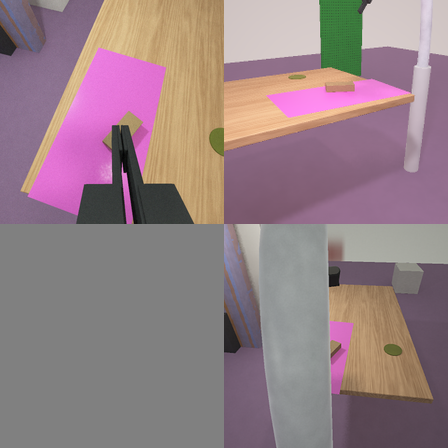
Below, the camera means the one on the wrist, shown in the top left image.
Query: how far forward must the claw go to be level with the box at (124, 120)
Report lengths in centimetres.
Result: 26.8
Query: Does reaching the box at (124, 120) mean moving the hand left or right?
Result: right
